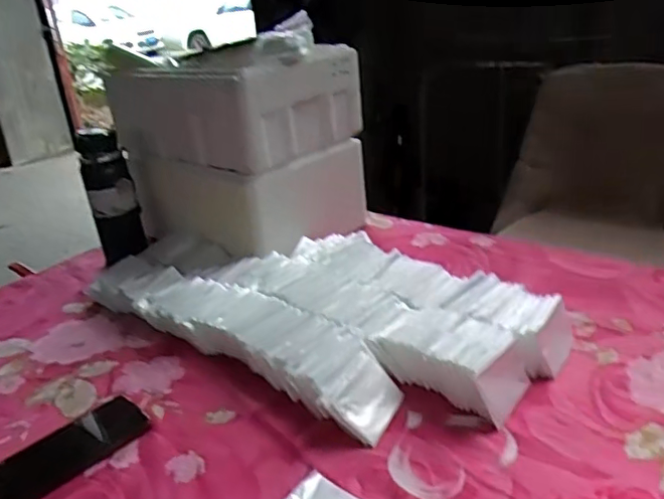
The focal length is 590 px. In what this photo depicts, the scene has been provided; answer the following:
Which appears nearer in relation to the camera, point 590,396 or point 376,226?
point 590,396

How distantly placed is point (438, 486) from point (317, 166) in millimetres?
555

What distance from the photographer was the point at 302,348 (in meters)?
0.69

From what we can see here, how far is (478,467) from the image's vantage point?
561mm

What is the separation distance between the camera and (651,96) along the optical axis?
1378 mm

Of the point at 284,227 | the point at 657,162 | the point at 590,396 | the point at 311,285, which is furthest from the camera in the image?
the point at 657,162

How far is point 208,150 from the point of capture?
914 millimetres

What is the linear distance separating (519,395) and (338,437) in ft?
0.66

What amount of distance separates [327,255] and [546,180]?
89.2 cm

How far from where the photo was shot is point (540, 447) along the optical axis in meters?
0.57

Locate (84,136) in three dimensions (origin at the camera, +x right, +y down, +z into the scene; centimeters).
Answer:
(-39.5, -18.0, 93.8)

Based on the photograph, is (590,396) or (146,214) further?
(146,214)

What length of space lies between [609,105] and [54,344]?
4.317ft

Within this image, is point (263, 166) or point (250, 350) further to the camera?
point (263, 166)

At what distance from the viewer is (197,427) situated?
2.157 feet

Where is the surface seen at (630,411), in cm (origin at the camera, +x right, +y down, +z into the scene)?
(30.4, 16.5, 59.9)

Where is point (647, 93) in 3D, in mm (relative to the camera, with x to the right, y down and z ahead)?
(741, -367, 1381)

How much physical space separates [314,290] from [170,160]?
1.297 feet

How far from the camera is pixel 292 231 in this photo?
943 mm

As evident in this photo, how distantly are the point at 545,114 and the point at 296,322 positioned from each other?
1.06 meters

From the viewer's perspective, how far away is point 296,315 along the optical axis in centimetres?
74.5

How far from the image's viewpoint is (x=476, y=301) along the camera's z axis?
0.72 meters

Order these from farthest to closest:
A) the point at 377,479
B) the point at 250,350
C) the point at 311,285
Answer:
the point at 311,285 > the point at 250,350 > the point at 377,479
